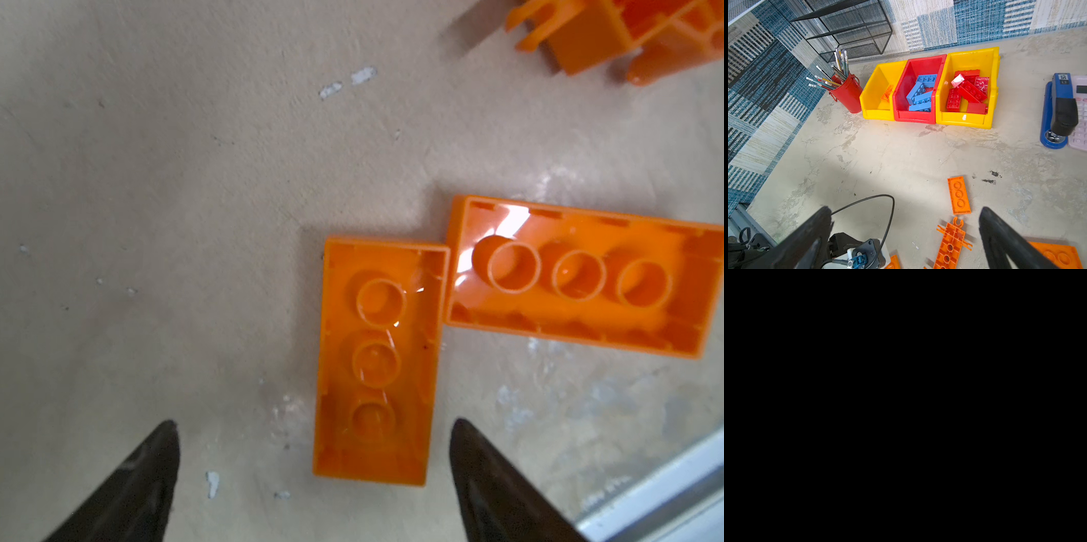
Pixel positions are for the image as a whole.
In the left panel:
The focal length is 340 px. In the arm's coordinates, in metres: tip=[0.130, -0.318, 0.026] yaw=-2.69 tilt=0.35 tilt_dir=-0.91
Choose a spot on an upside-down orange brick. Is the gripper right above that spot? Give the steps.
Upside-down orange brick: at (378, 362)
Spot straight below the gripper: (312, 422)
Gap right in the picture ≈ 0.019 m
Gap up in the picture ≈ 0.018 m
Picture right, in the arm's axes = (cos(yaw), sin(yaw)) = (cos(-2.69), sin(-2.69)) = (-0.900, -0.436)
Picture up, in the arm's axes = (-sin(yaw), cos(yaw)) = (0.436, -0.900)
Move = gap right × picture right + gap up × picture up = 0.019 × (-0.900, -0.436) + 0.018 × (0.436, -0.900) = (-0.009, -0.024) m
Goal = tip + move = (0.130, -0.318) + (-0.009, -0.024) = (0.121, -0.342) m
Length of the move = √((-0.009)² + (-0.024)²) = 0.026 m
Lined up (within 0.02 m)? 0.026 ≥ 0.02, so no
